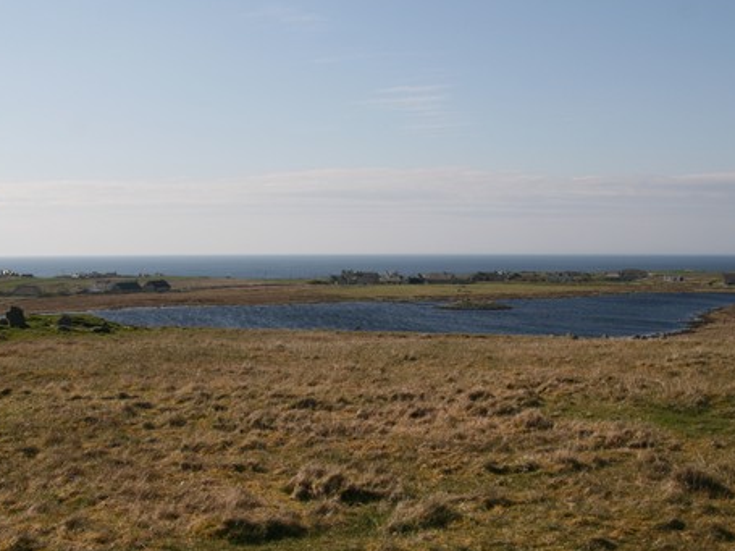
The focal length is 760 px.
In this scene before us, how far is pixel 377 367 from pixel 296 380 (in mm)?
5698

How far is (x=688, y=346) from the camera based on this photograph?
4101 centimetres

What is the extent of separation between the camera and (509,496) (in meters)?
17.1

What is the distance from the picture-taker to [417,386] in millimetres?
31502

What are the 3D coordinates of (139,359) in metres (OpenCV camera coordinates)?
(-12.93, 4.78, 41.85)

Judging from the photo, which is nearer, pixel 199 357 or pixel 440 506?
pixel 440 506

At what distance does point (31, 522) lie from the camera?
49.2ft

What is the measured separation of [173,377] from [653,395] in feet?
68.0

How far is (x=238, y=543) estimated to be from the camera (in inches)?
565

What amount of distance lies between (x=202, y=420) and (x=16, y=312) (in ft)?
151

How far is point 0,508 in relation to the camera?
16007 mm

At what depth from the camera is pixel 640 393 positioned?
27.5m

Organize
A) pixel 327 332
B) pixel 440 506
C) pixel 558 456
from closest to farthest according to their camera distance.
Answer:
1. pixel 440 506
2. pixel 558 456
3. pixel 327 332

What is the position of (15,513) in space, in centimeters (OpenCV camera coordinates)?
(-778, 525, 1578)

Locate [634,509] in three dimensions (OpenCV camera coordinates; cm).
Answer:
(551, 491, 1617)

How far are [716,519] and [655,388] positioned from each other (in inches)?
529

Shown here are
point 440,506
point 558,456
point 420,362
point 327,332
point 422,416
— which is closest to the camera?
point 440,506

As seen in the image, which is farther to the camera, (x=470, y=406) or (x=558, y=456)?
(x=470, y=406)

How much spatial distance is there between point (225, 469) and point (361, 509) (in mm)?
5041

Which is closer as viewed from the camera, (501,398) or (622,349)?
(501,398)

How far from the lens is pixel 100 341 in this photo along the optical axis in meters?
51.1

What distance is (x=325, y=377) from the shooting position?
116ft

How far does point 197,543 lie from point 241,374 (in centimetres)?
2274
